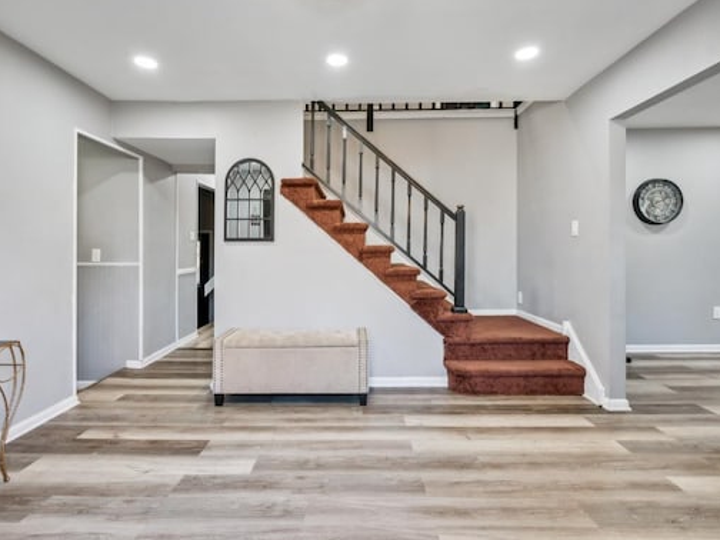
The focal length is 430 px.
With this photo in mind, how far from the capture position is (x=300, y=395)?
346 centimetres

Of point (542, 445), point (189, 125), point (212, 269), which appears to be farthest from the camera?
point (212, 269)

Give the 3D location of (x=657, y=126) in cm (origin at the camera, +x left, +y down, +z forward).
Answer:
(-336, -161, 481)

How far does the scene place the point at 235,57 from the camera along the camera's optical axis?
3.00 meters

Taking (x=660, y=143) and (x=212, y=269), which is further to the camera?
(x=212, y=269)

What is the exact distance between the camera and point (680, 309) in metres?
4.95

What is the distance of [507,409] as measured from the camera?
3214 mm

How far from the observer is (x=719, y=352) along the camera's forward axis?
16.1 ft

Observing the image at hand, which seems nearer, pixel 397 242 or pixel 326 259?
pixel 326 259

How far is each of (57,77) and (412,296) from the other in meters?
3.19

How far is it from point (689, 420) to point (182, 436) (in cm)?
347

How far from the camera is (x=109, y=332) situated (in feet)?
14.4

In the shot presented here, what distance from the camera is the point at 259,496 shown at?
6.67 feet

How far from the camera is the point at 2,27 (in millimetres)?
2612

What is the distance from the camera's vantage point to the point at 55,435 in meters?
2.76

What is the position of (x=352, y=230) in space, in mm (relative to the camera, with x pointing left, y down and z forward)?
(68, -343, 3754)

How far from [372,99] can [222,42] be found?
144 centimetres

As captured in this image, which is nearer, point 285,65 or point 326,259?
point 285,65

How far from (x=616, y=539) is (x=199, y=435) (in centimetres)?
234

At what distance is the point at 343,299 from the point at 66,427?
221 cm

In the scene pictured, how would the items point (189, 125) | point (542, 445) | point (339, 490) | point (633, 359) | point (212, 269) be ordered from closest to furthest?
point (339, 490) → point (542, 445) → point (189, 125) → point (633, 359) → point (212, 269)

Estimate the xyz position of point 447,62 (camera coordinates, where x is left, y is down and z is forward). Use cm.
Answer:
(-63, -147, 305)

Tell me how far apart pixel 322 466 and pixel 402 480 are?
45 centimetres
